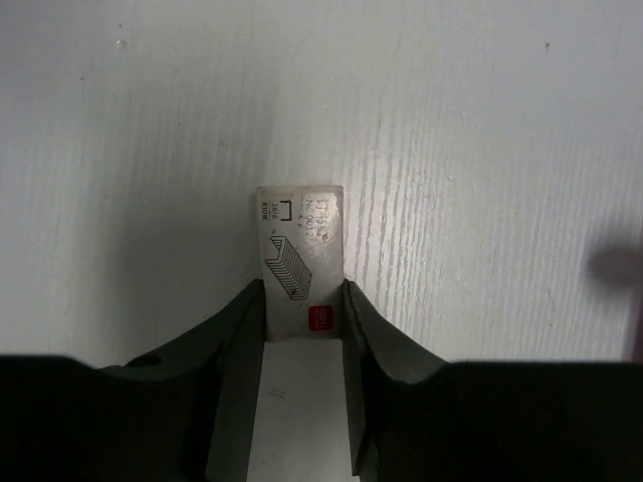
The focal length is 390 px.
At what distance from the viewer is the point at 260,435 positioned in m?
0.155

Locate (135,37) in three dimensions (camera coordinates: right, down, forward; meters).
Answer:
(-0.068, -0.077, 0.143)

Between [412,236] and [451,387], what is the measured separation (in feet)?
0.383

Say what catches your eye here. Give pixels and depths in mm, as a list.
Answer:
- white block [301, 251]: 136 mm
- desk [482, 121]: 153 mm

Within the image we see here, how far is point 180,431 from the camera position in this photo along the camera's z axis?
60mm

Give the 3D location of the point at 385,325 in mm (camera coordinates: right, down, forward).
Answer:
(16, 20, 101)

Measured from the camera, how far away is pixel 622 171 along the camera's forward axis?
0.519 ft

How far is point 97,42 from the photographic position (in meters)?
0.142

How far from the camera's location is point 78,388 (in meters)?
0.040

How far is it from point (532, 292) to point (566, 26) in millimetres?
106

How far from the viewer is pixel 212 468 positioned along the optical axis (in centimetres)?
7.8

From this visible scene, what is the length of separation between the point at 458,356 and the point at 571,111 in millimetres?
108

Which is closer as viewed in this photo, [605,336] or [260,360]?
[260,360]

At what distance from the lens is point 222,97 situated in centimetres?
14.6

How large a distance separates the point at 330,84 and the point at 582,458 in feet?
0.469

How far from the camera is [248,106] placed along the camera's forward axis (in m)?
0.147
